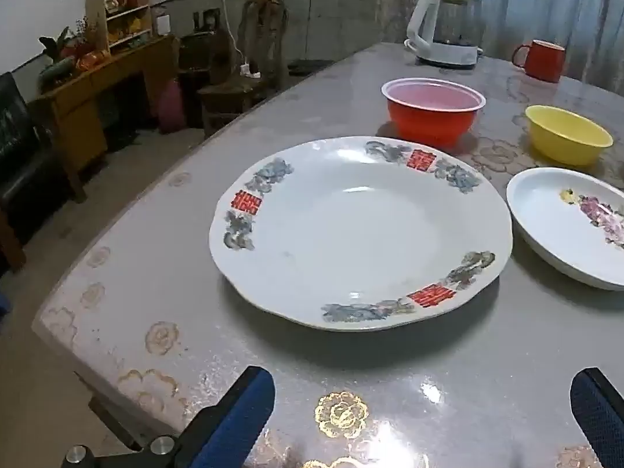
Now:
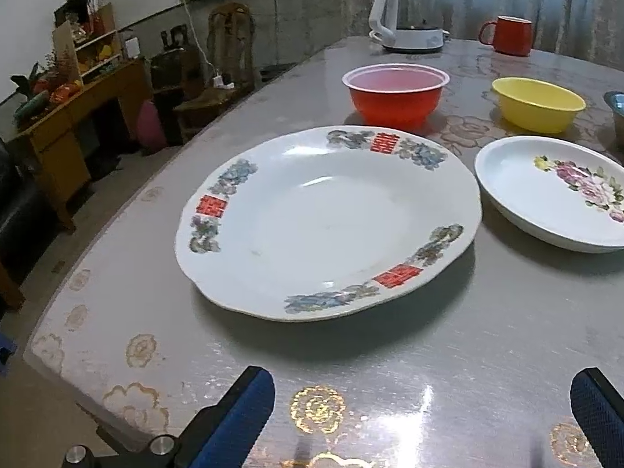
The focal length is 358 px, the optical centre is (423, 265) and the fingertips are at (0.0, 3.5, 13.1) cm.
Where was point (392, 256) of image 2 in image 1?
[424, 274]
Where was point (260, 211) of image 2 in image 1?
[295, 213]
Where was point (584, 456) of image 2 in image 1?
out of view
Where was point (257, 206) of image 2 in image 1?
[291, 208]
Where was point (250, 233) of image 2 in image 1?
[283, 234]
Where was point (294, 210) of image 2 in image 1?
[328, 216]
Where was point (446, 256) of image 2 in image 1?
[478, 282]
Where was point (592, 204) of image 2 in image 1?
[611, 241]
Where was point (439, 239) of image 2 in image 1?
[472, 264]
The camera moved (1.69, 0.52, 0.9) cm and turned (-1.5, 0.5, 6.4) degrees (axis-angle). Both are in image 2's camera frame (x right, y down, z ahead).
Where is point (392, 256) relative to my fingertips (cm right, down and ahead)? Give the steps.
Same point in image 1: (424, 274)
Lens distortion: small
Without the rotation = (424, 274) rotated by (1.5, -0.5, -6.4) degrees = (421, 265)
Shift in x = 421 - 392 = 29 px
Pixels from centre = 421 - 423 = -2 px
Depth = (focal length * move right - pixels from centre * move ahead) / shift = (358 * 1.69 - (-2) * 0.9) / 29 = (605.02 - (-1.8)) / 29 = 606.82 / 29 = 20.9 cm
Right of the camera = (x - centre x) * depth / focal length = (392 - 423) * 20.9 / 358 = -1.8 cm
Down from the camera = (y - centre y) * depth / focal length = (256 - 265) * 20.9 / 358 = -0.5 cm
Offset = (right, down, depth) - fingertips = (-1.8, -0.5, 20.9) - (0.0, 3.5, 13.1) = (-1.8, -4.0, 7.8) cm
Is that point where the fingertips would close? no
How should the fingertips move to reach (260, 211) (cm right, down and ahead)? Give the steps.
Same point in image 1: (295, 213)
Lens distortion: too large to triangulate
Depth ≈ 24.3 cm
Right of the camera ≈ -12.1 cm
Down from the camera ≈ -4.0 cm
Offset = (right, down, depth) - fingertips = (-12.1, -4.0, 24.3) - (0.0, 3.5, 13.1) = (-12.1, -7.5, 11.2) cm
Is that point where the fingertips would close? no
